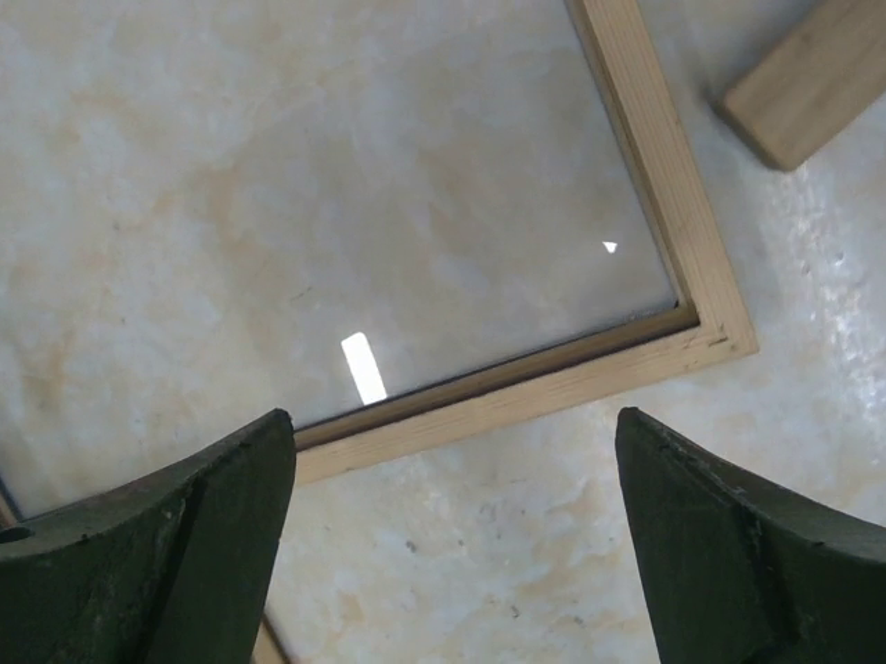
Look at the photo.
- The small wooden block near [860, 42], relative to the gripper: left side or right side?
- right
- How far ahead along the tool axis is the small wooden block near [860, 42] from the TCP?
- 0.081 meters
